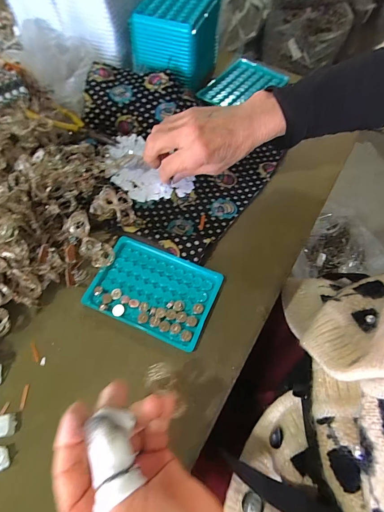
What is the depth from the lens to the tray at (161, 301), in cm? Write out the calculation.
Edge pixels: (98, 271), (208, 317)
True size across the view ≈ 13.3 cm
Size in pixels = √((208 − 98)² + (317 − 271)²) = 119 px
Focal length ≈ 290 px
Depth = focal length × true size / size in pixels = 290 × 13.3 / 119 = 32.4 cm
